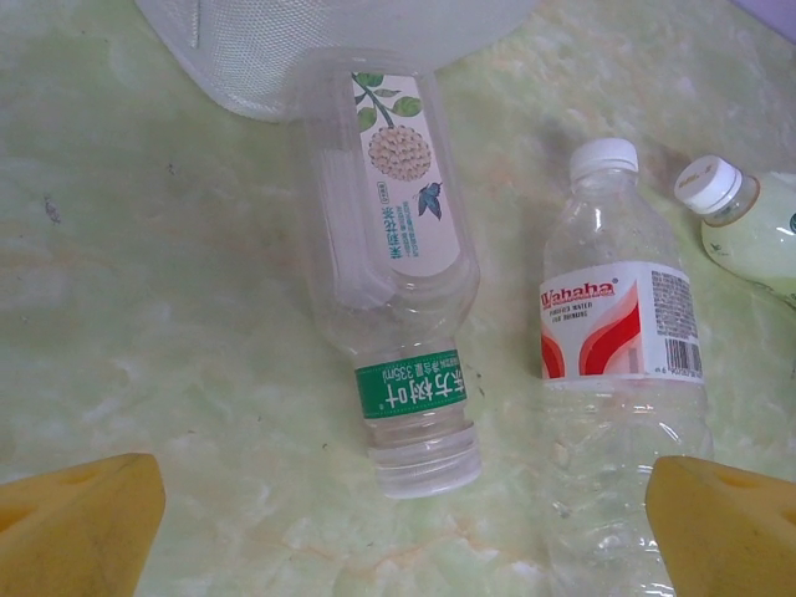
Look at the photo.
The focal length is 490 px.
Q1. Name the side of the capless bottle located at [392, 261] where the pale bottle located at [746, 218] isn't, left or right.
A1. left

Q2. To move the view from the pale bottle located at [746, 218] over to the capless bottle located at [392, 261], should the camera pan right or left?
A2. left

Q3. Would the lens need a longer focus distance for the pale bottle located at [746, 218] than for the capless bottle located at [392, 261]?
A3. yes

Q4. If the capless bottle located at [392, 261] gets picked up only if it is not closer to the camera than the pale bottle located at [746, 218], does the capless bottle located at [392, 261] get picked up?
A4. no

